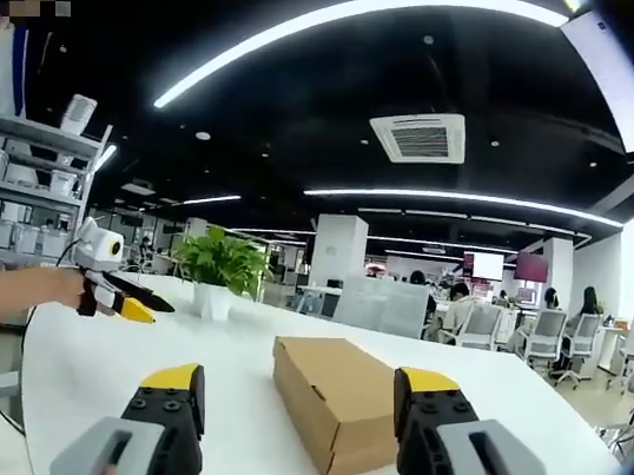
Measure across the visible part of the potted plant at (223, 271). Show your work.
Physical size ≈ 27.2 cm
Edges: (194, 282), (264, 256)
Size in the image = √((264 - 194)² + (282 - 256)²) = 75 px
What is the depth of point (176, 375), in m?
0.087
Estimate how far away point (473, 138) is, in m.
2.000
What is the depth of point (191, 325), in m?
0.712
